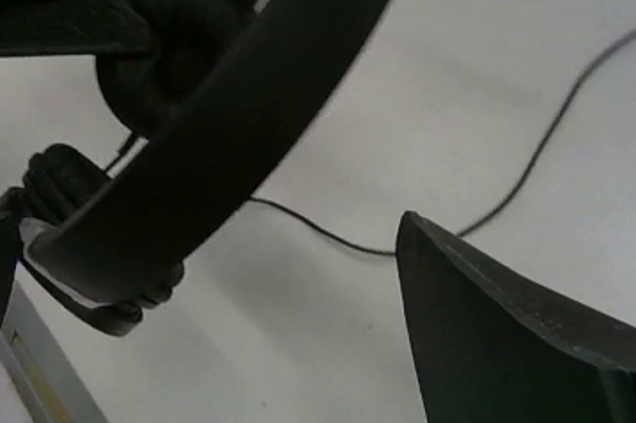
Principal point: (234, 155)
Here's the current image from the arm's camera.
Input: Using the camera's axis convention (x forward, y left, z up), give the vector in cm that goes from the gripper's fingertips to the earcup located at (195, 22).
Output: (12.1, 0.9, 6.9)
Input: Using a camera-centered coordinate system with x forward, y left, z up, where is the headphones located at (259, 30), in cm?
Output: (15.1, -0.5, 2.7)
